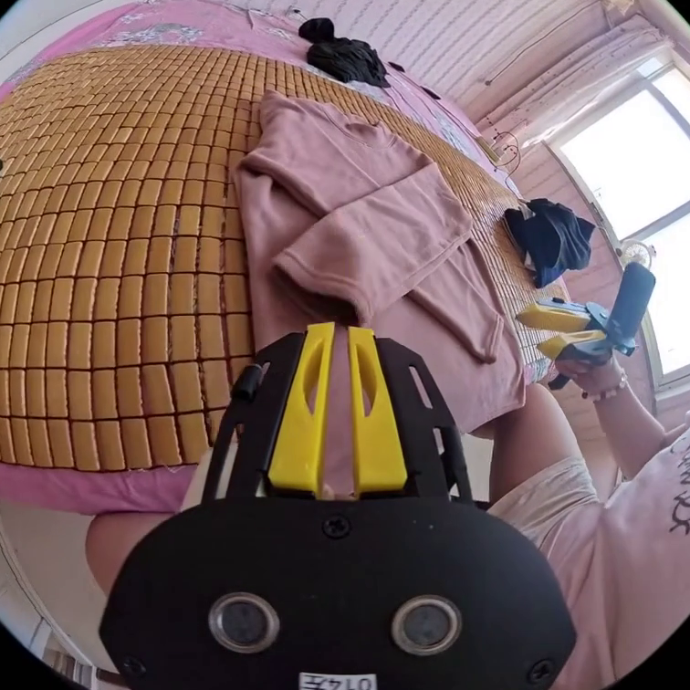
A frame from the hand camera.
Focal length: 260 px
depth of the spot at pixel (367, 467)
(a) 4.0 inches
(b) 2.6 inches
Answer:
b
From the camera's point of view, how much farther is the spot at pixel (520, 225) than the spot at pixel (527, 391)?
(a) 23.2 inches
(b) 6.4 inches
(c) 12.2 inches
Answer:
b
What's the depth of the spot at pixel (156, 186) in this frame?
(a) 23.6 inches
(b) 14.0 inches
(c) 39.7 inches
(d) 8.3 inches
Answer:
d
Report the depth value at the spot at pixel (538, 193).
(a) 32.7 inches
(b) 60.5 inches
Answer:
b
